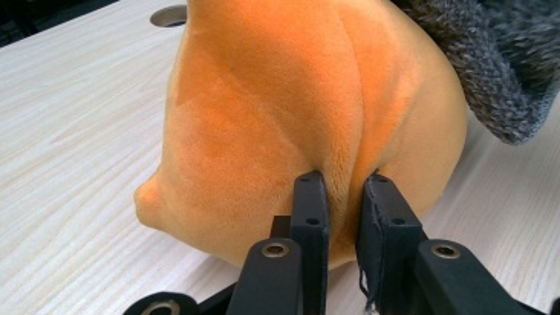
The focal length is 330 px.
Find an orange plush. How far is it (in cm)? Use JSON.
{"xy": [315, 87], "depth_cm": 9.5}
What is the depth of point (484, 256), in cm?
17.1
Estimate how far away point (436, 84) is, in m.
0.122
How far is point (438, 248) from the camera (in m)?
0.071
